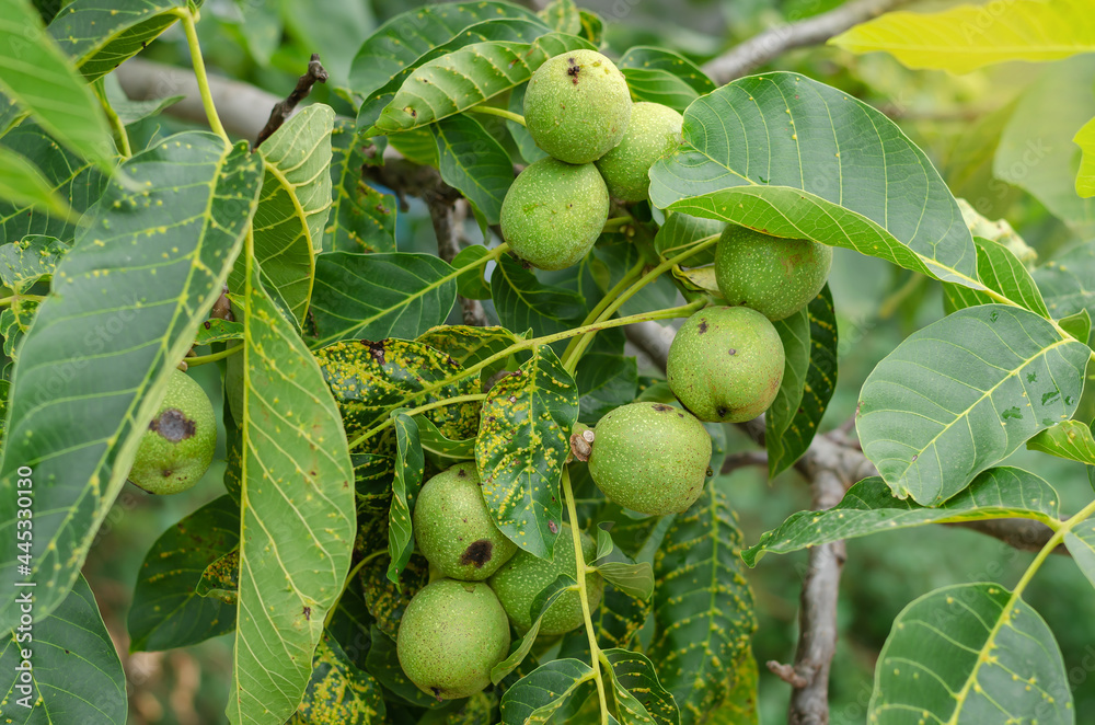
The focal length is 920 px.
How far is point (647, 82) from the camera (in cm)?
44.5
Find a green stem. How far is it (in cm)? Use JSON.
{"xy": [527, 346], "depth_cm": 37.9}
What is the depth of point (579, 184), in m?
0.380
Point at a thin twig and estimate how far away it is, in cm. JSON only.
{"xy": [294, 99], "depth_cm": 43.0}
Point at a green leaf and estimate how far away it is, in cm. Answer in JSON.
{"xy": [815, 174], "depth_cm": 36.5}
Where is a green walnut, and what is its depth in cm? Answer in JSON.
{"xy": [176, 439], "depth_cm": 35.7}
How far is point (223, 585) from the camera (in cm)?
38.8
